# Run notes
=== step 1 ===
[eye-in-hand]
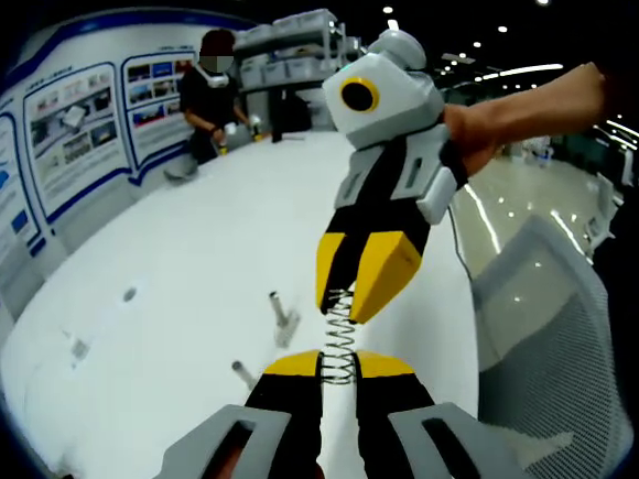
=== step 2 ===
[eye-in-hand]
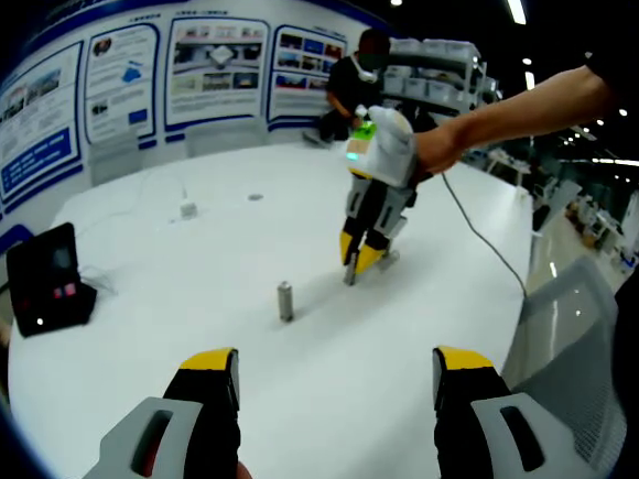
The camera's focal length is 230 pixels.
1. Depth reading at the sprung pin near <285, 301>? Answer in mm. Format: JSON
{"value_mm": 247}
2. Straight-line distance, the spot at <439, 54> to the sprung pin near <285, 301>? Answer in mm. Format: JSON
{"value_mm": 2681}
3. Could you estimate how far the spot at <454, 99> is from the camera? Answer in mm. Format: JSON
{"value_mm": 1931}
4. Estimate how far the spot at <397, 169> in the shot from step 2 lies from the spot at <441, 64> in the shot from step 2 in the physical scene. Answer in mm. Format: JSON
{"value_mm": 2720}
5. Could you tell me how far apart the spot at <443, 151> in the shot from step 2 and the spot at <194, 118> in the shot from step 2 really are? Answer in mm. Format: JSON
{"value_mm": 2123}
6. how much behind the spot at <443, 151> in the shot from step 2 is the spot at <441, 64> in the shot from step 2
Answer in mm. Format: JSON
{"value_mm": 1526}
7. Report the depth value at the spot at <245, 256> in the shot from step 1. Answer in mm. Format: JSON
{"value_mm": 428}
